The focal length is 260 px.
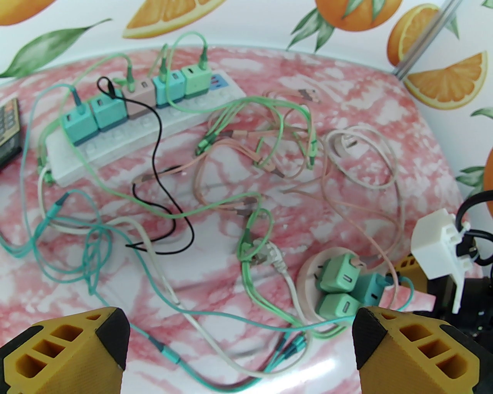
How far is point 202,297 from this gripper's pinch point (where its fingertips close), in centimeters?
19.9

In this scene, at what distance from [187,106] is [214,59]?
0.174 meters

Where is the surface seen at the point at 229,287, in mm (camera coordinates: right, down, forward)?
(-11, 103, 288)

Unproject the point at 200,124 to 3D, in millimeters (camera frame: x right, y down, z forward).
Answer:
(-57, -108, 371)

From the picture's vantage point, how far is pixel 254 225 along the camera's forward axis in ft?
1.072

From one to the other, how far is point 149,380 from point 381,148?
539mm

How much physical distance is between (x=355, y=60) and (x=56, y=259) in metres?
0.809

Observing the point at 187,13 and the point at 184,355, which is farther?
the point at 187,13

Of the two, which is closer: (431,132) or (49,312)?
(49,312)

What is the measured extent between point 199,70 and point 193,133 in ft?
0.301

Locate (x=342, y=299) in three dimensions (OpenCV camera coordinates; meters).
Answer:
(0.104, 0.102, 0.232)

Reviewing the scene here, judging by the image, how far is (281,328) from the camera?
271 mm

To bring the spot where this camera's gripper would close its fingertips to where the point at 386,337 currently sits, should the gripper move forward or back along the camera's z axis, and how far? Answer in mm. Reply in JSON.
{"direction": "back", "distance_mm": 26}

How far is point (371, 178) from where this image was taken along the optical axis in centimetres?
40.9

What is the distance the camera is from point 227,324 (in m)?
0.269

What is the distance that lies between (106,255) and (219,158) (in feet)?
0.637

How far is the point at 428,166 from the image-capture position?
1.573 ft

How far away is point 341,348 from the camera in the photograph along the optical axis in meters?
0.281

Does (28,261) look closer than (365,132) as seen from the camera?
Yes

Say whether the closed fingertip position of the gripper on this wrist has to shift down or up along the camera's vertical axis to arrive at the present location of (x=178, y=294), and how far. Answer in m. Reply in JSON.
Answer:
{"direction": "down", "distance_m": 0.062}

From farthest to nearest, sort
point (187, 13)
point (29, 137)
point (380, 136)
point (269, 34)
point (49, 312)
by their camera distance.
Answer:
point (269, 34), point (380, 136), point (187, 13), point (29, 137), point (49, 312)

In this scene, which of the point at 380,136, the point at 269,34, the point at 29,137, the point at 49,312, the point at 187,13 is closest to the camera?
the point at 49,312

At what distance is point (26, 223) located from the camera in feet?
0.824

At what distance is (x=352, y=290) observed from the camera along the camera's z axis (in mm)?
253

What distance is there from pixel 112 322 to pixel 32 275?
0.862ft

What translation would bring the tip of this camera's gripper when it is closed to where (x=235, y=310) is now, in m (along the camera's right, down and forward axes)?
(0.001, 0.082, 0.187)

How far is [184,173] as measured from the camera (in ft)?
1.093
